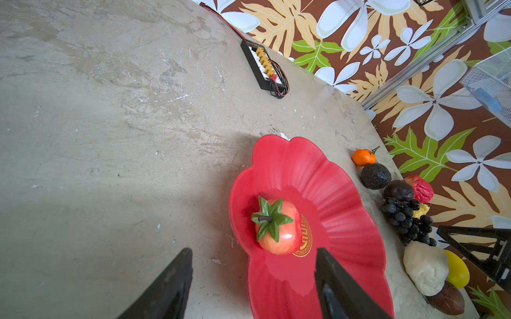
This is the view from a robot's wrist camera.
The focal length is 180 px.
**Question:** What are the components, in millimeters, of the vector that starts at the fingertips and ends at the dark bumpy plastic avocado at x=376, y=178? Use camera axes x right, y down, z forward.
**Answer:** [279, -6, 312]

